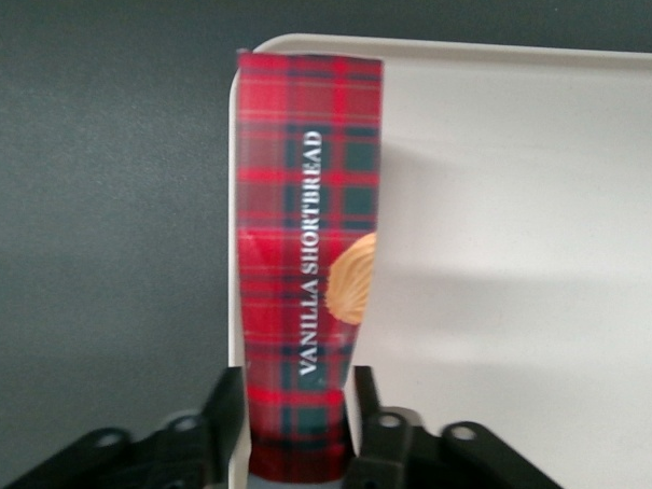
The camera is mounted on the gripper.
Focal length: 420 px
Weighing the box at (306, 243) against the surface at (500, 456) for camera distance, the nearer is the surface at (500, 456).
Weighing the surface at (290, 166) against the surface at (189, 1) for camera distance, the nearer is the surface at (290, 166).
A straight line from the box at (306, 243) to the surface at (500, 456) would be 7.3 cm long.
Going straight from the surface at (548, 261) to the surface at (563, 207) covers 3.1 cm.
